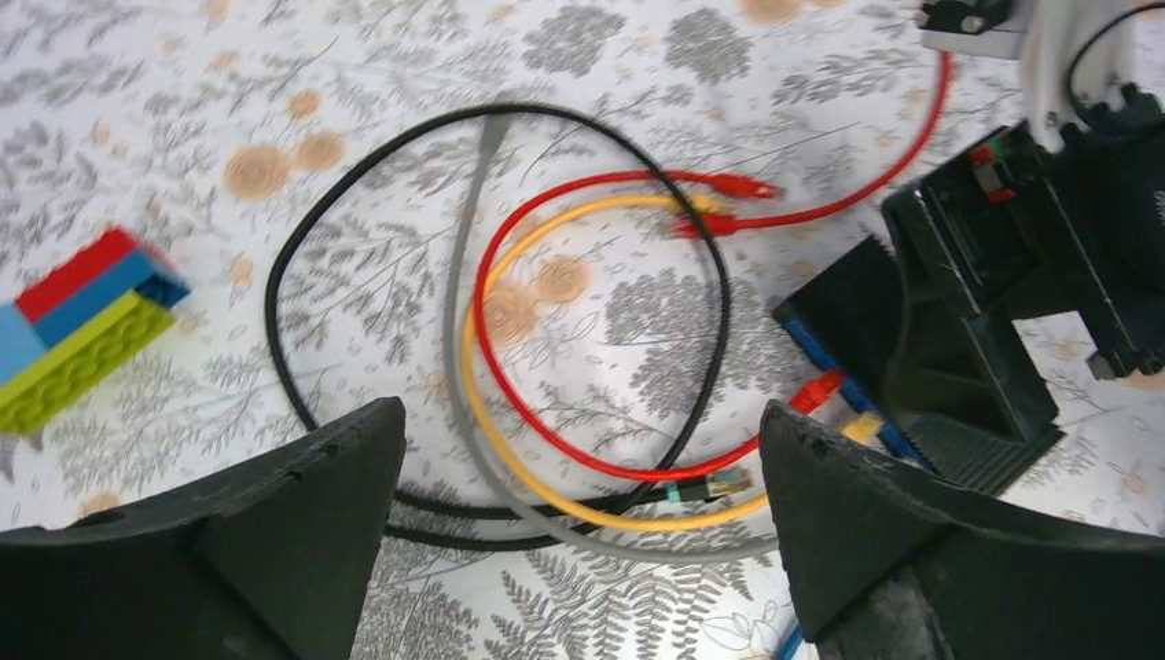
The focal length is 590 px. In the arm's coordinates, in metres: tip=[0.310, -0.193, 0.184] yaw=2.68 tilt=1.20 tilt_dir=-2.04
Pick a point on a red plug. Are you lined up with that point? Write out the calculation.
Red plug: pixel (738, 186)
Spot straight below the gripper: (574, 476)
Gap right in the picture ≈ 0.096 m
Gap up in the picture ≈ 0.170 m
Picture right, in the arm's axes = (cos(yaw), sin(yaw)) = (cos(2.68), sin(2.68)) = (-0.895, 0.445)
Picture up, in the arm's axes = (-sin(yaw), cos(yaw)) = (-0.445, -0.895)
Move = gap right * picture right + gap up * picture up = 0.096 * (-0.895, 0.445) + 0.170 * (-0.445, -0.895) = (-0.162, -0.109) m
New position = tip + move = (0.310, -0.193) + (-0.162, -0.109) = (0.148, -0.302) m
Length of the move = sqrt((-0.162)^2 + (-0.109)^2) = 0.195 m
Lined up (within 0.02 m)? 0.195 >= 0.02, so no
